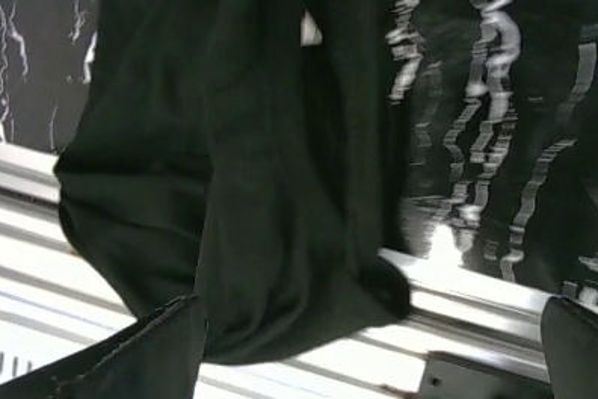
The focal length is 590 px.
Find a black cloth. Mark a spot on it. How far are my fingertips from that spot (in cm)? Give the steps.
Where the fingertips would meet: pixel (371, 313), depth ≈ 14.9 cm
Black cloth: pixel (219, 170), depth ≈ 34.0 cm
Ahead = object depth - fingertip depth = 34.0 - 14.9 = 19.1 cm
Right of the fingertips ≈ -9.0 cm
Down from the fingertips ≈ -5.7 cm
Total distance = √(ahead² + right² + down²) = √(19.1² + (-9.0)² + (-5.7)²) = 21.9 cm
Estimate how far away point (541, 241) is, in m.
0.340
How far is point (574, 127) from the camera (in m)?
0.326
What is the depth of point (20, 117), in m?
0.376
